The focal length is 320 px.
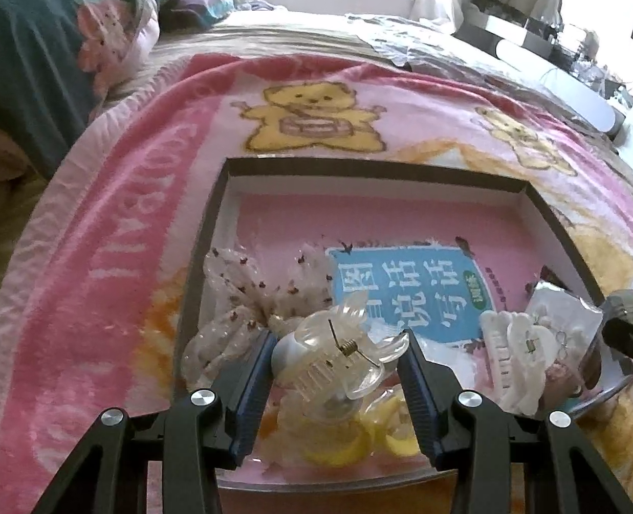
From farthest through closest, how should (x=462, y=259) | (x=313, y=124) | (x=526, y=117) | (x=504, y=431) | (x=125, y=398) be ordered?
(x=526, y=117) → (x=313, y=124) → (x=462, y=259) → (x=125, y=398) → (x=504, y=431)

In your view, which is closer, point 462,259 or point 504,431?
point 504,431

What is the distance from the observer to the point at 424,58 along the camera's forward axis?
61.8cm

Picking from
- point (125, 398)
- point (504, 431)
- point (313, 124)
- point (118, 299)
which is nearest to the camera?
point (504, 431)

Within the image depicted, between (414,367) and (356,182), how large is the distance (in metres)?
0.201

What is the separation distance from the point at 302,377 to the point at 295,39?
2.936 ft

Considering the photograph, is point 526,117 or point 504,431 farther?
point 526,117

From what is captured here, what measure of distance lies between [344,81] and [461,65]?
0.444m

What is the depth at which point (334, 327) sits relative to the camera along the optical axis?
10.0 cm

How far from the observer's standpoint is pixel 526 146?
42.6 centimetres

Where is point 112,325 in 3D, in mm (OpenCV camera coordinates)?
(-139, 45, 178)

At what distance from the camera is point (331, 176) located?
260mm

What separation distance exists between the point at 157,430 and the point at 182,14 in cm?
113.7

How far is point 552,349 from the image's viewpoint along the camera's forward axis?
0.146m

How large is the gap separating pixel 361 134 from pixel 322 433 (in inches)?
13.03

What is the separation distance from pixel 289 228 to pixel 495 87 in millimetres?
736

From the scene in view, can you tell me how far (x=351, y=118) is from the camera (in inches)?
14.95

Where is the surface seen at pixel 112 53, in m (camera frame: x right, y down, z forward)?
(-0.249, -0.245, 0.260)

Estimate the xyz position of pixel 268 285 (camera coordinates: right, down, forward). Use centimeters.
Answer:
(-2.7, 1.6, 17.7)

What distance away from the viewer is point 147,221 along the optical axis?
23.8 cm

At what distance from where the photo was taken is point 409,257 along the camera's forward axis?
231 mm

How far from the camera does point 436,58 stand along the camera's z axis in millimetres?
670

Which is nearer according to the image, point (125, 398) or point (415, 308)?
point (125, 398)
